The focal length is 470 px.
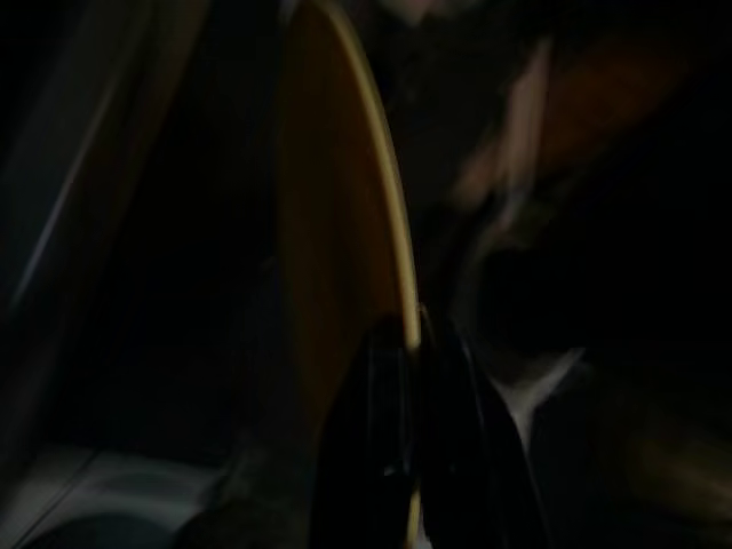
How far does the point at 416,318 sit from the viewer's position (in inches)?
3.55

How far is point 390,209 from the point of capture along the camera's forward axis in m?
0.10

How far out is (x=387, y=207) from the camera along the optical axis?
0.10 meters

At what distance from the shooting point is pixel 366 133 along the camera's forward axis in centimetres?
10.3

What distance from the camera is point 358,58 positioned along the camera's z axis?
0.11 metres

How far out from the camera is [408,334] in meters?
0.09

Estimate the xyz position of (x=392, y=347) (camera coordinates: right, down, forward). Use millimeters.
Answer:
(5, 14, 85)

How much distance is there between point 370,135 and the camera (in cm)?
10.2

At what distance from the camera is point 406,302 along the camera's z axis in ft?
0.31

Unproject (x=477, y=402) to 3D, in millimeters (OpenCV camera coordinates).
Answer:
(18, 21, 74)

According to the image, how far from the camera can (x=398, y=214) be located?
0.314ft

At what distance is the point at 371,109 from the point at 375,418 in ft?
0.21

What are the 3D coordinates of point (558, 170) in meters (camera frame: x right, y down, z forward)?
(0.352, -0.181, 0.836)
